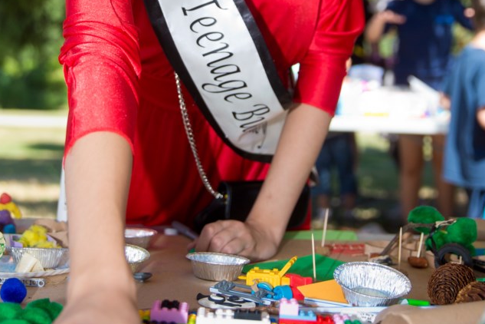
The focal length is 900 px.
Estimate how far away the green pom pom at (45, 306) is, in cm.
104.9
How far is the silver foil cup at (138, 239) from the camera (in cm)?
154.0
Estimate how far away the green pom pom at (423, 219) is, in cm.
164.3
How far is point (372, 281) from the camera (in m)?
1.224
